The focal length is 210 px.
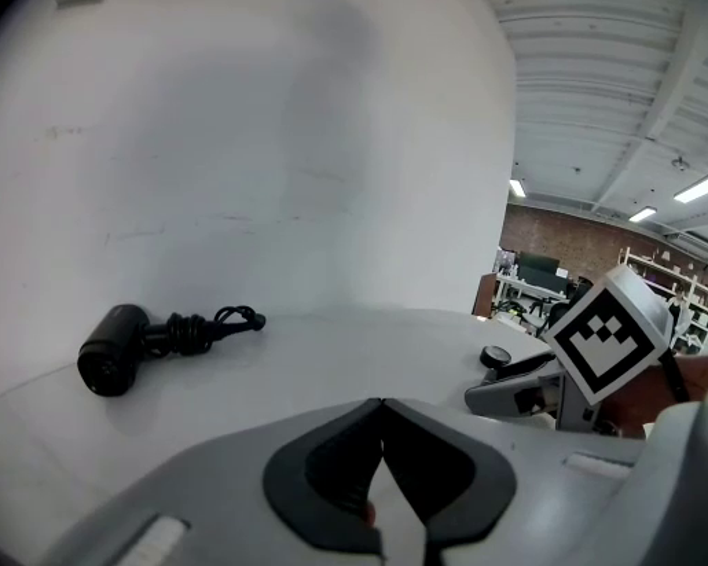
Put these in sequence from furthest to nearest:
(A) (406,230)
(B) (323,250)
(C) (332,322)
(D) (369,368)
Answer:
1. (A) (406,230)
2. (B) (323,250)
3. (C) (332,322)
4. (D) (369,368)

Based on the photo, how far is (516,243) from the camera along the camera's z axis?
13.981ft

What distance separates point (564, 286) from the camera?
7.116ft

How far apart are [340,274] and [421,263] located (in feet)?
1.077

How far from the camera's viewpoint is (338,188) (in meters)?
0.404

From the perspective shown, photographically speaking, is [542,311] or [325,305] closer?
[325,305]

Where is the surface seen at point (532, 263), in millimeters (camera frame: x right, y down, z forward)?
(2746, -368, 2532)

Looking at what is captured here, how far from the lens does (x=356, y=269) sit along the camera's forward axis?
492mm

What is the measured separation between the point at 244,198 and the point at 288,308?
0.210m

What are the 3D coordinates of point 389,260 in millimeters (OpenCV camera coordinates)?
(97, -63, 559)

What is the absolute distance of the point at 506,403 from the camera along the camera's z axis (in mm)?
142

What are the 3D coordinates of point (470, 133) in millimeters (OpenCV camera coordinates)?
(452, -620, 669)

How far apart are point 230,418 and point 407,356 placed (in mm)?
242

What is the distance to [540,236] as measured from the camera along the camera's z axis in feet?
12.512

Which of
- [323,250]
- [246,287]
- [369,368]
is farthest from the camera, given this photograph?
[323,250]

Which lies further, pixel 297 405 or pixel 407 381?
pixel 407 381

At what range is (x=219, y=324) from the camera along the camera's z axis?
0.865ft

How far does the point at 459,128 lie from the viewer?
0.609 meters

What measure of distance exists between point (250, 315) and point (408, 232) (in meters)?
0.465

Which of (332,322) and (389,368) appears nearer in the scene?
(389,368)

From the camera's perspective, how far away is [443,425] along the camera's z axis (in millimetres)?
66

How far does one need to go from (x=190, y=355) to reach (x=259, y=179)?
28.0 cm

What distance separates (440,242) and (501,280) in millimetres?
2882
